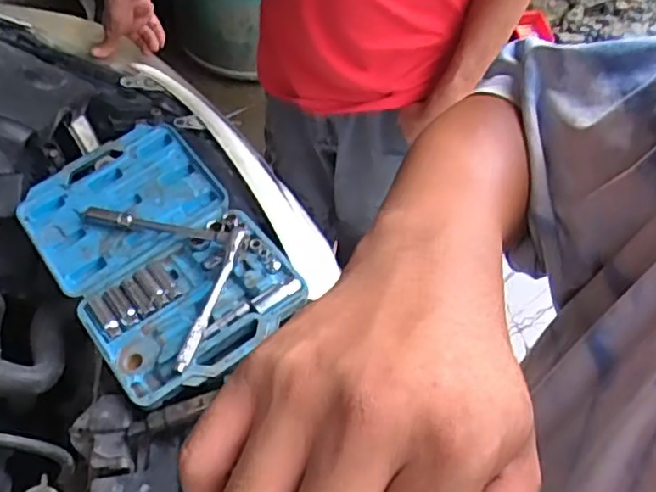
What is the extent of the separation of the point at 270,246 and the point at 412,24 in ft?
1.12

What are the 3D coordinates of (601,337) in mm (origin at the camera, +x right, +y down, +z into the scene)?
(121, 40, 286)

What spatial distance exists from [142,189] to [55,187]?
0.385 feet

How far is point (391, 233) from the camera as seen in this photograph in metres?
0.25

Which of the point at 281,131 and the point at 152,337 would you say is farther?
the point at 281,131

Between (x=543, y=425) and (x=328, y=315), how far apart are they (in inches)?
5.93

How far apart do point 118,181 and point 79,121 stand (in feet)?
0.62

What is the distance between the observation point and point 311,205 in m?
1.16

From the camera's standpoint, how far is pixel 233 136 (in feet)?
3.17

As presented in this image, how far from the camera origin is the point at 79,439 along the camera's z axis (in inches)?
28.80

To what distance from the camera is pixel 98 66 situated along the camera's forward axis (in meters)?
1.01

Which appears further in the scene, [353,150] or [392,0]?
[353,150]

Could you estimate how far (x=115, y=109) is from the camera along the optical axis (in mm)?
1009

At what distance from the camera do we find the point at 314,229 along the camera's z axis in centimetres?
111.0

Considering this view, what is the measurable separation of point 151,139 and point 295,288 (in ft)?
1.06

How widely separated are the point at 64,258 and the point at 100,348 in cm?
15.1

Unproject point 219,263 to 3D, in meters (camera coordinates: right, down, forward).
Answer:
(-0.136, 0.022, 0.807)

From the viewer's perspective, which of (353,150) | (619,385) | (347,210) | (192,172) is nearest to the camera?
(619,385)

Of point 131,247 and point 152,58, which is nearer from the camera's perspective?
point 131,247

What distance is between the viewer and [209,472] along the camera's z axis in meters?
0.19

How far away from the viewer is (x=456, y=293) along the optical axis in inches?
8.63

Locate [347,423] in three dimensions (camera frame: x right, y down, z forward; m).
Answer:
(0.005, 0.047, 0.172)

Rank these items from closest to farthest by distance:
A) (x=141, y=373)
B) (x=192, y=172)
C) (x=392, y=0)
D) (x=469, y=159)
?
(x=469, y=159)
(x=141, y=373)
(x=392, y=0)
(x=192, y=172)
